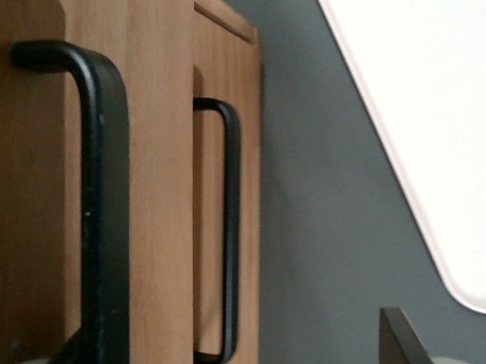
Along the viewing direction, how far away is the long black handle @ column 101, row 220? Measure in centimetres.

12.6cm.

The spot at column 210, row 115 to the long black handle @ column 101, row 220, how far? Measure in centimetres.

17.5cm.

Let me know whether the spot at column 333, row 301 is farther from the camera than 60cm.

No.

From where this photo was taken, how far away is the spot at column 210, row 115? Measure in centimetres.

29.1cm.

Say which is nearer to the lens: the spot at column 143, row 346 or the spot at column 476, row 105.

The spot at column 143, row 346.

